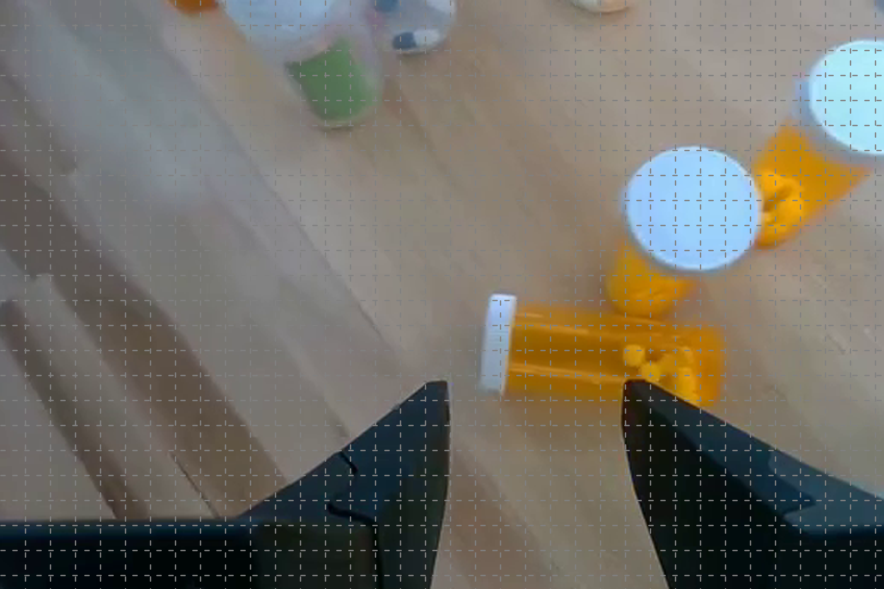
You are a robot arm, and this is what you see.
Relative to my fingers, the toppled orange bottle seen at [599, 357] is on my right.
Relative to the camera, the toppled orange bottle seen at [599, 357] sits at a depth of six inches.
